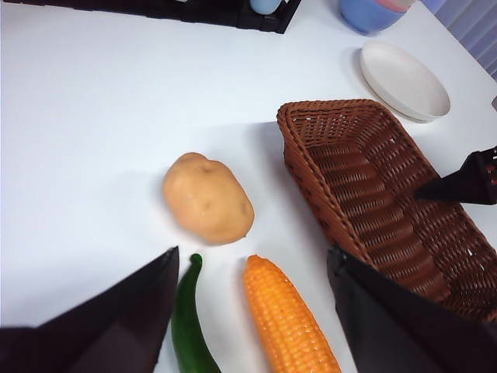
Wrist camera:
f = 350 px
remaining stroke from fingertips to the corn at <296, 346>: 0.086 metres
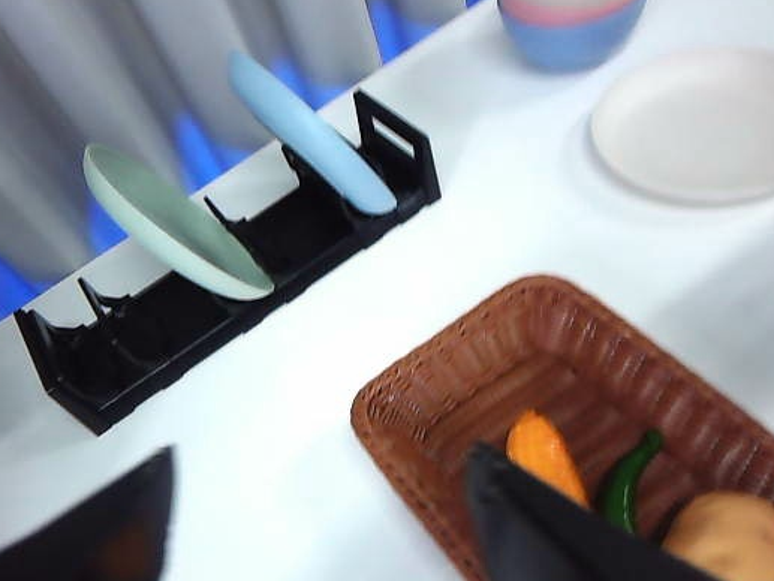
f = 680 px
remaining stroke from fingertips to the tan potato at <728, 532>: 0.193 metres
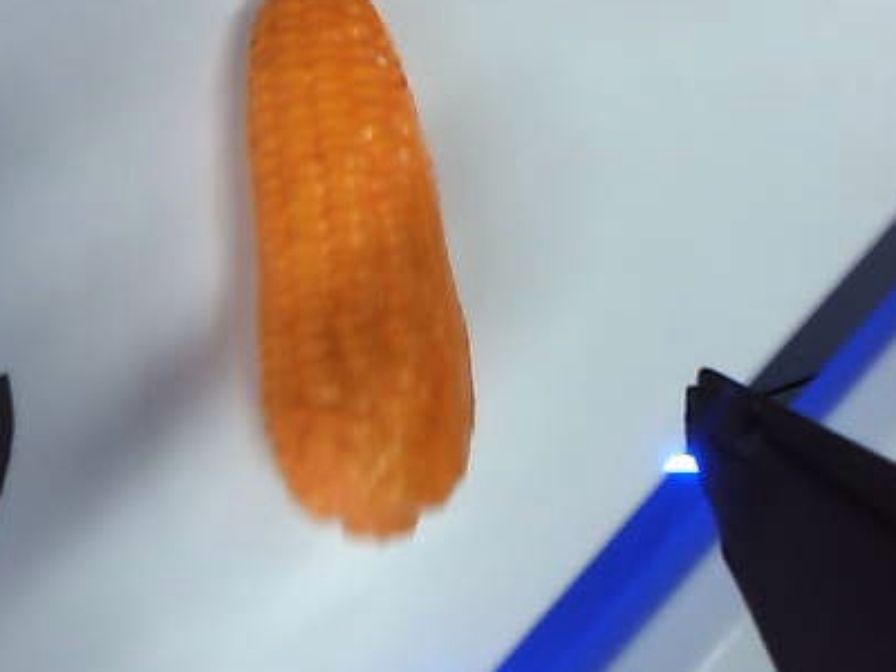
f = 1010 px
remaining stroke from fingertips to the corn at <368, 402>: 0.068 metres
